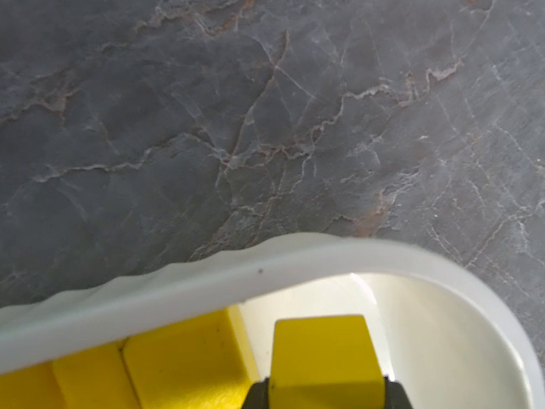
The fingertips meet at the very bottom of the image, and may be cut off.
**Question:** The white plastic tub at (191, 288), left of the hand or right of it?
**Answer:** Left

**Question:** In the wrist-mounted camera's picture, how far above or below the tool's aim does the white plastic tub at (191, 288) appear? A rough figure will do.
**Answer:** 5 cm up

